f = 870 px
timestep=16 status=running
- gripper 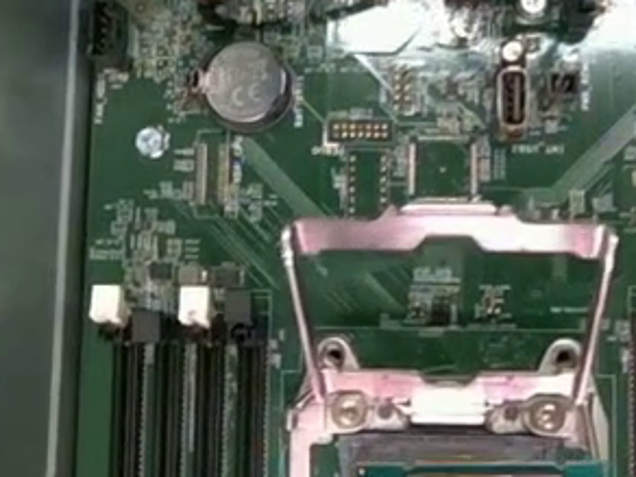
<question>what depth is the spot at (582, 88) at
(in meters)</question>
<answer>Approximately 0.206 metres.</answer>
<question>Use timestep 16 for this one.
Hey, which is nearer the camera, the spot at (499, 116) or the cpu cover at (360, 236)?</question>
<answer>The cpu cover at (360, 236).</answer>
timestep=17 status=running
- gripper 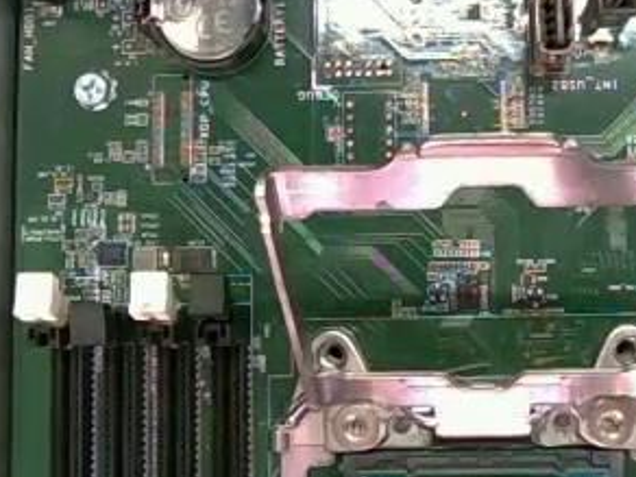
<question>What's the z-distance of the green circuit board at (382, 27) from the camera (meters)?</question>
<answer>Approximately 0.167 metres.</answer>
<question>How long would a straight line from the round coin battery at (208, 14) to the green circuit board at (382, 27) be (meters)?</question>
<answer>Approximately 0.033 metres.</answer>
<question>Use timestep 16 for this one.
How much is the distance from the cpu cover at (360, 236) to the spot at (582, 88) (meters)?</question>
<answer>Approximately 0.082 metres.</answer>
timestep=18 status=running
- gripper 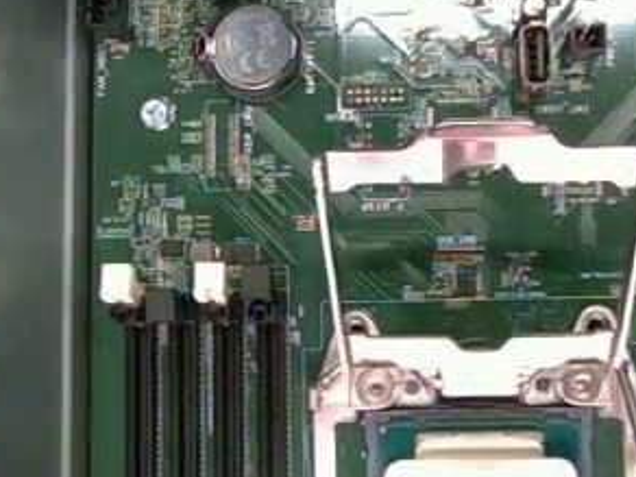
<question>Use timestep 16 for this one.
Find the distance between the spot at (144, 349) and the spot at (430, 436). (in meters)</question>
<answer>Approximately 0.071 metres.</answer>
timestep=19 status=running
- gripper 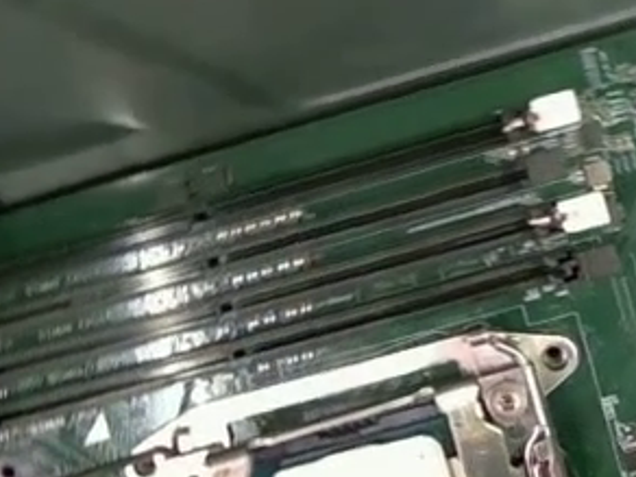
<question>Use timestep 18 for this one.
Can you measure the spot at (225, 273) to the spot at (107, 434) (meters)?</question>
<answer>Approximately 0.050 metres.</answer>
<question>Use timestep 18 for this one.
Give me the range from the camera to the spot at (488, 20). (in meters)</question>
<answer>Approximately 0.200 metres.</answer>
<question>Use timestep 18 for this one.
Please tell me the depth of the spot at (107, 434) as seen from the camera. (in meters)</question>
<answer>Approximately 0.208 metres.</answer>
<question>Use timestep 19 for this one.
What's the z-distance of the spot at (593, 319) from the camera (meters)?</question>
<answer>Approximately 0.180 metres.</answer>
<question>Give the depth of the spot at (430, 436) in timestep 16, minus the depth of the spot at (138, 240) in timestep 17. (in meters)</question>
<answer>0.029 metres.</answer>
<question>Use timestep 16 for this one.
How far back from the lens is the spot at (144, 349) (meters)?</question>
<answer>Approximately 0.214 metres.</answer>
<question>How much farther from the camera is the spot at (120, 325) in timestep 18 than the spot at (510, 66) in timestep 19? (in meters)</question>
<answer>0.029 metres.</answer>
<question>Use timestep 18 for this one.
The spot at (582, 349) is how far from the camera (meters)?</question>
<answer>Approximately 0.191 metres.</answer>
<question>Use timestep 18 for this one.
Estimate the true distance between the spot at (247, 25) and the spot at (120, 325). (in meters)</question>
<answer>Approximately 0.076 metres.</answer>
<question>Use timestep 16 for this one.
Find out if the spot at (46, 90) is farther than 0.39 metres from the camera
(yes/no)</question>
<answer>No.</answer>
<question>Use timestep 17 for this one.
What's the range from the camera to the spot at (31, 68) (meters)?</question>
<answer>Approximately 0.177 metres.</answer>
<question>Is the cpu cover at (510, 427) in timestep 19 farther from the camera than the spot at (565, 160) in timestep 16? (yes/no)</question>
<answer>No.</answer>
